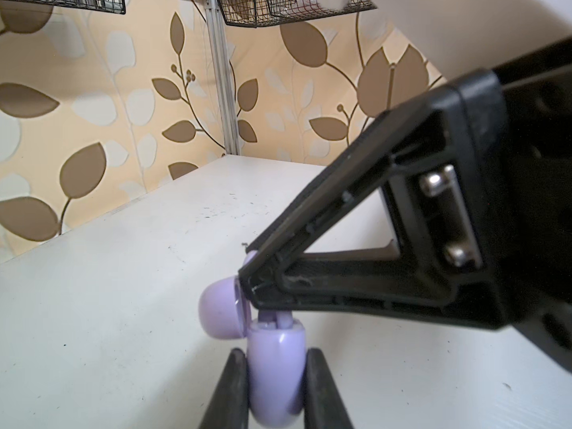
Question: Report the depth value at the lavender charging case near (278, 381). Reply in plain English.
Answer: That's 81 mm.

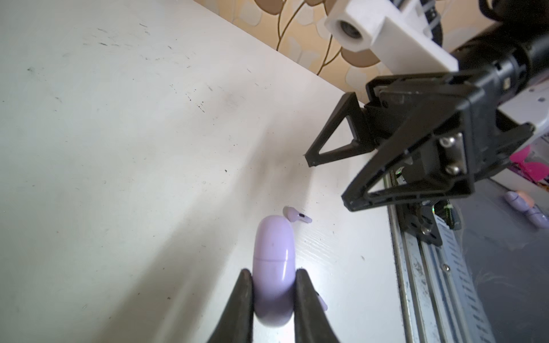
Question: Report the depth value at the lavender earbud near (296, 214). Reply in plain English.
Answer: That's 219 mm.

